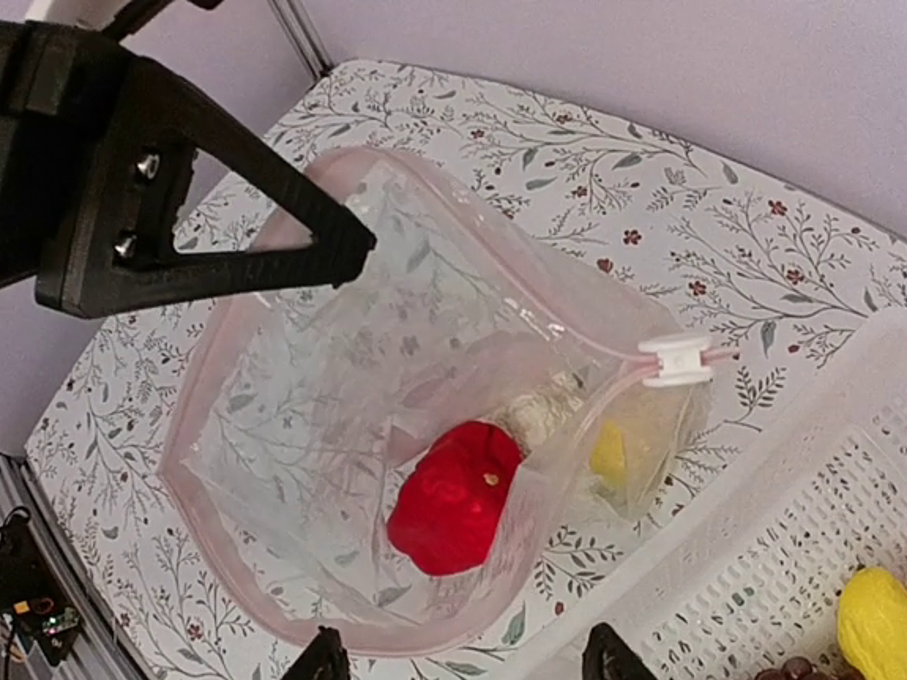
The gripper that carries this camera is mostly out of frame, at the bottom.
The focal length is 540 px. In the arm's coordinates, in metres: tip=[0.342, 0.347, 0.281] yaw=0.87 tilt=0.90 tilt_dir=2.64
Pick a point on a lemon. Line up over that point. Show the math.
Lemon: pixel (890, 642)
Spot straight below the gripper: (546, 624)
Offset right in the image ~ 0.207 m
Offset up in the image ~ -0.048 m
Image right, in the arm's axes = (cos(yaw), sin(yaw)) = (cos(0.87), sin(0.87)) = (0.645, 0.764)
Image up, in the arm's axes = (-sin(yaw), cos(yaw)) = (-0.764, 0.645)
Move = offset right * image right + offset up * image up = 0.207 * (0.645, 0.764) + (-0.048) * (-0.764, 0.645) = (0.170, 0.127) m
Target = tip + move = (0.342, 0.347) + (0.170, 0.127) = (0.512, 0.474) m
Length of the move = sqrt(0.170**2 + 0.127**2) = 0.212 m
Lined up already (within 0.02 m)? 0.212 >= 0.02, so no
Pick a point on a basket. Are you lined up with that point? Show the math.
Basket: pixel (849, 488)
Spot straight below the gripper: (546, 624)
Offset right in the image ~ 0.219 m
Offset up in the image ~ 0.060 m
Image right, in the arm's axes = (cos(yaw), sin(yaw)) = (cos(0.87), sin(0.87)) = (0.645, 0.764)
Image up, in the arm's axes = (-sin(yaw), cos(yaw)) = (-0.764, 0.645)
Move = offset right * image right + offset up * image up = 0.219 * (0.645, 0.764) + 0.060 * (-0.764, 0.645) = (0.095, 0.206) m
Target = tip + move = (0.342, 0.347) + (0.095, 0.206) = (0.437, 0.553) m
Length of the move = sqrt(0.095**2 + 0.206**2) = 0.227 m
Lined up (within 0.02 m)? 0.227 >= 0.02, so no
